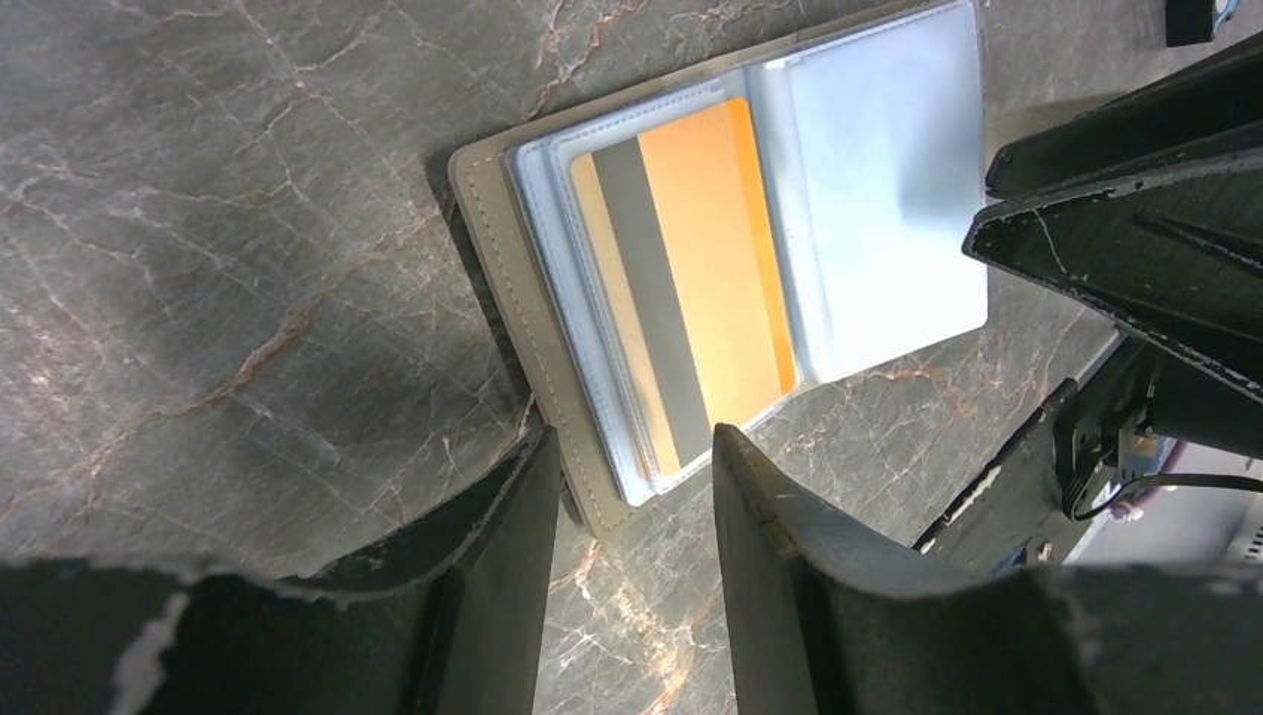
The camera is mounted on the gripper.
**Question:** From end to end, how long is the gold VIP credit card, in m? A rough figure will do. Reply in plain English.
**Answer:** Along its longest axis, the gold VIP credit card measures 0.08 metres.

